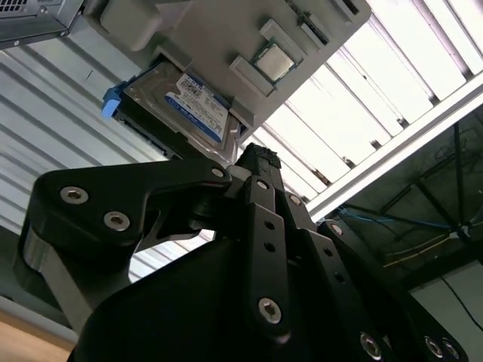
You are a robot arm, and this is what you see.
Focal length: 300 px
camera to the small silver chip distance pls approximately 31.8 cm
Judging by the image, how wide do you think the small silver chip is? approximately 3.4 cm
